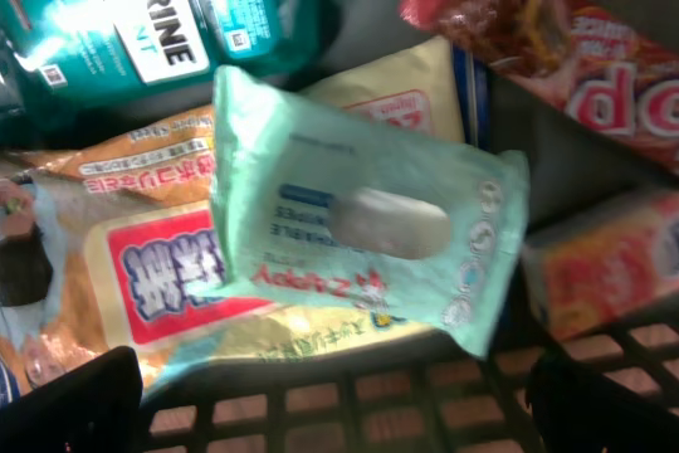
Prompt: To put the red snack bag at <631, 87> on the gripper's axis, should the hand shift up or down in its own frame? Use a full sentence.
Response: For pointing at the red snack bag at <631, 87>, the required vertical shift in the gripper frame is up.

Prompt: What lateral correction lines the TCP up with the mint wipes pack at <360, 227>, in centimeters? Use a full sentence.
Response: Compared with the fingertips, the mint wipes pack at <360, 227> sits off to the side by 1.1 cm right.

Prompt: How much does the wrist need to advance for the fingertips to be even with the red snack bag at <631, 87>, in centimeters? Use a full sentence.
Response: Counting only the direction the gripper points, the red snack bag at <631, 87> is ahead of the jaw tips by 10.2 cm.

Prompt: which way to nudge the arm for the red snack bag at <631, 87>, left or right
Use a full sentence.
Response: Relative to my fingers, the red snack bag at <631, 87> is on my right.

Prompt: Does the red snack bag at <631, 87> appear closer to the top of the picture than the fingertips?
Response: Yes.

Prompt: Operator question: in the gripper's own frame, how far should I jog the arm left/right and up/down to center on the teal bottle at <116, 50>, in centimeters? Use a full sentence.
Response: The in-plane displacement from the gripper axis to the teal bottle at <116, 50> amounts to 7.0 cm left and 6.6 cm up.

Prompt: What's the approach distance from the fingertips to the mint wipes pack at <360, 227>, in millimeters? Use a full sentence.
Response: Along the gripper's pointing direction, the mint wipes pack at <360, 227> lies ahead of the fingertips by 61 mm.

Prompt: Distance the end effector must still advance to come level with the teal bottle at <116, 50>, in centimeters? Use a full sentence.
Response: The approach depth from the fingertips to the teal bottle at <116, 50> is about 7.4 cm.

